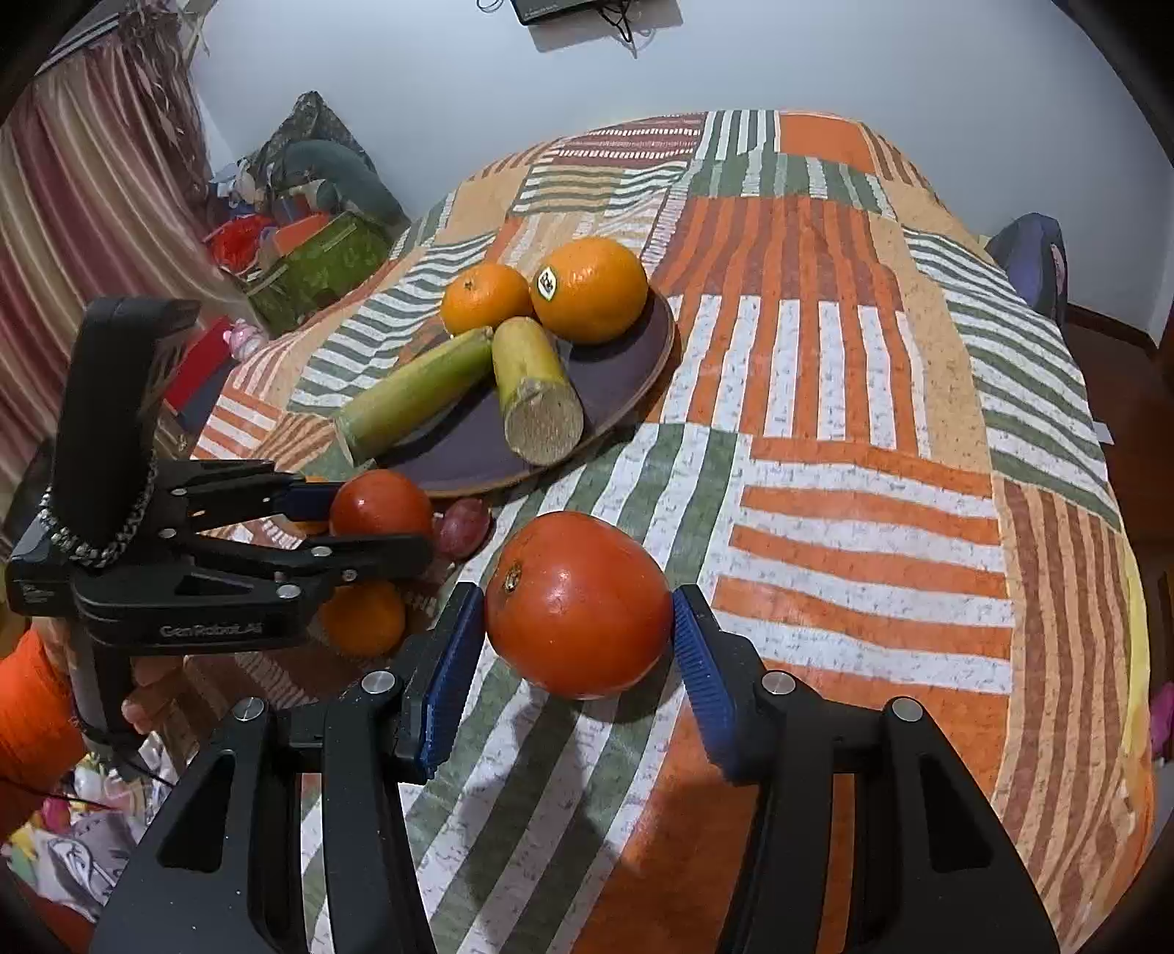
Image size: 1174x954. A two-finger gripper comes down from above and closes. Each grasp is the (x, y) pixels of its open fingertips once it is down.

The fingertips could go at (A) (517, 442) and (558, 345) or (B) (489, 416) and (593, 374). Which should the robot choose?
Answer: B

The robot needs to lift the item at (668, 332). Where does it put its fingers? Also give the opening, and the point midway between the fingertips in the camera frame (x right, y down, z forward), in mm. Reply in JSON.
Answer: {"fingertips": [[490, 399], [583, 365]], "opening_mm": 53, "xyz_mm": [-20, -56, 236]}

